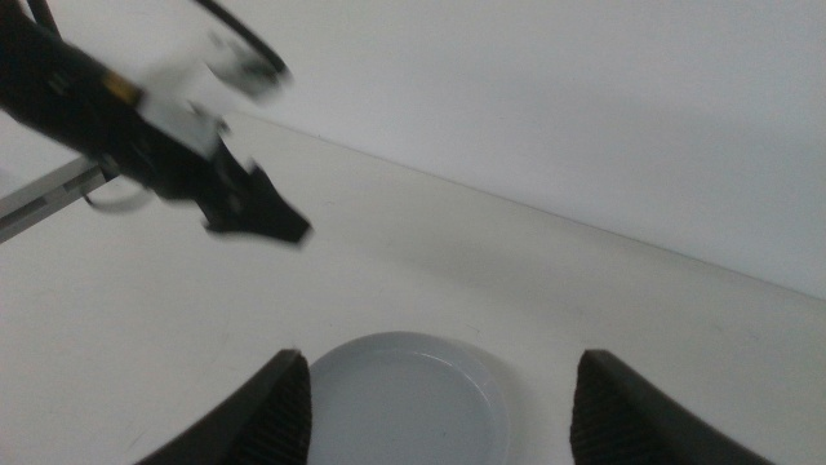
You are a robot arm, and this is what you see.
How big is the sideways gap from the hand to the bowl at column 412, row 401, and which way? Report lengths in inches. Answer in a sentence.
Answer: For the fingers to line up with the bowl at column 412, row 401, the hand should shift 0.4 inches to the left.
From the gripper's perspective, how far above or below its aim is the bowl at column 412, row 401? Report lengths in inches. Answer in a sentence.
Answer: In the gripper's frame, the bowl at column 412, row 401 sits relative to its pointing line, up or down, at 9.6 inches down.
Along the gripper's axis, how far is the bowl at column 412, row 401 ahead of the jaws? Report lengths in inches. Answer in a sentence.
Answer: Depth-wise, along the approach, the bowl at column 412, row 401 lies in front of the fingers by 12.9 inches.
